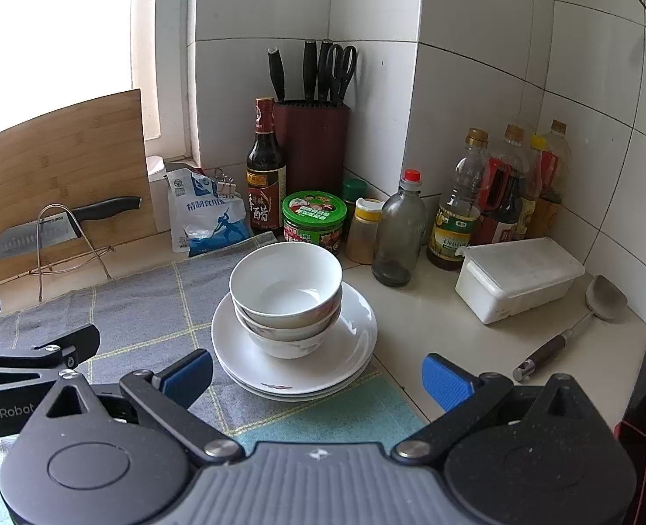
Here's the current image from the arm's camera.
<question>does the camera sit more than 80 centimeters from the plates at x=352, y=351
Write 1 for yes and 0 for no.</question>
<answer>0</answer>
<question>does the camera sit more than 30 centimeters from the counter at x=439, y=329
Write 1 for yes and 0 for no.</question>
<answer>1</answer>
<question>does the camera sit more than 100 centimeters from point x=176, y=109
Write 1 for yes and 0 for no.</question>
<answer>0</answer>
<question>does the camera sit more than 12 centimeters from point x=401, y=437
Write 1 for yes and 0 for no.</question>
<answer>1</answer>
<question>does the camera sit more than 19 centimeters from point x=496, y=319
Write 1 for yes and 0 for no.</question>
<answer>1</answer>
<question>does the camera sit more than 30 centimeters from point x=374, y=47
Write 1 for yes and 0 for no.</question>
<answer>1</answer>
